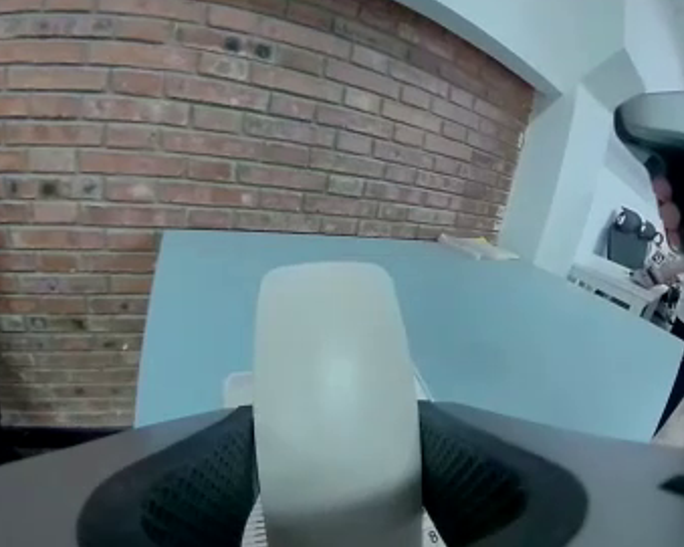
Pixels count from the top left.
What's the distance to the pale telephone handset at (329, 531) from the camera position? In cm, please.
7.3
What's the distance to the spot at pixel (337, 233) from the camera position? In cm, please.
87.7
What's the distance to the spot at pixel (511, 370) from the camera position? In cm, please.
40.7
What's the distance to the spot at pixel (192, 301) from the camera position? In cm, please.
41.1
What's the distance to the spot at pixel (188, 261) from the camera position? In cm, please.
52.8
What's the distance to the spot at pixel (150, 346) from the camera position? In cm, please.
30.7
